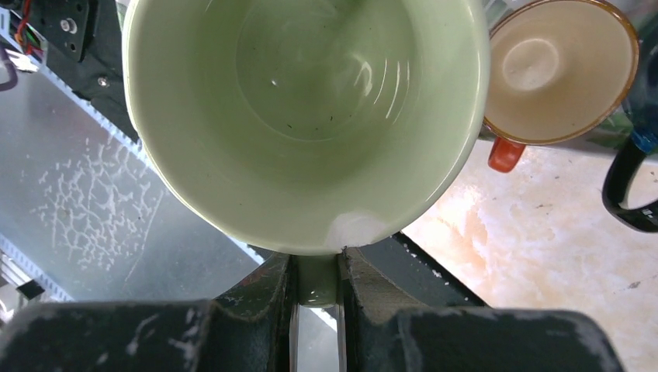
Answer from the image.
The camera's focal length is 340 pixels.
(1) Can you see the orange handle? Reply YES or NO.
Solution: YES
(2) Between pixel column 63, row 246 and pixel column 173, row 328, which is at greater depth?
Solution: pixel column 63, row 246
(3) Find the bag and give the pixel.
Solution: not in frame
